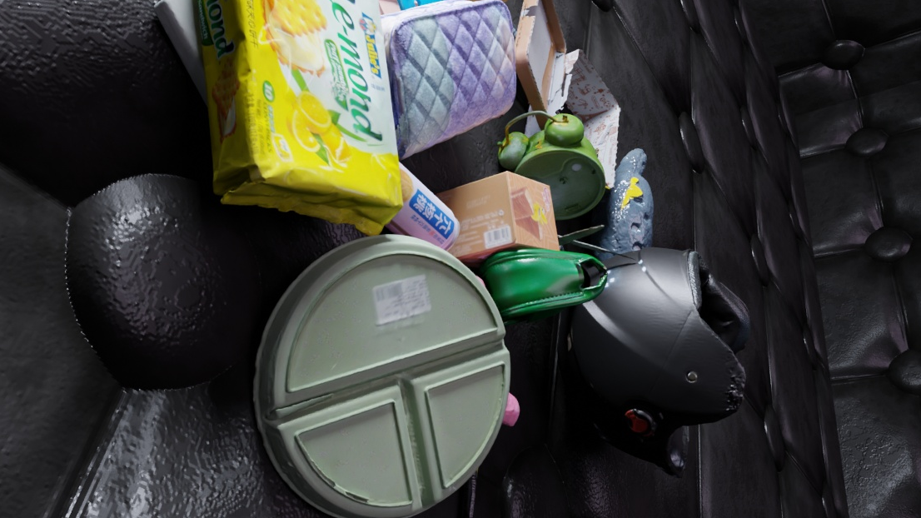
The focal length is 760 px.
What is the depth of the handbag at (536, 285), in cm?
81.0
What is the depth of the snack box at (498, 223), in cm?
81.7
